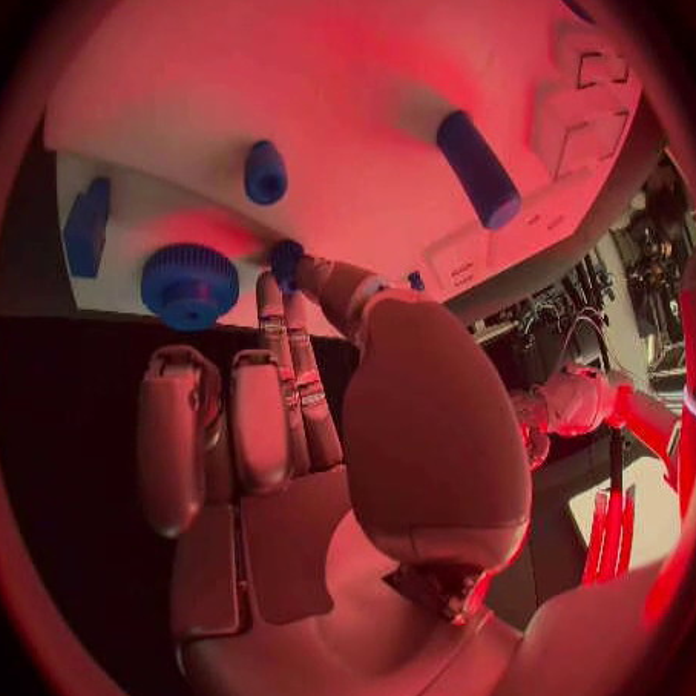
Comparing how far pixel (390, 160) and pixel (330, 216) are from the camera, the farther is pixel (330, 216).
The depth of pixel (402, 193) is 9 cm.
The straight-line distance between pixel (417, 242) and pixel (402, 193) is 6 cm.
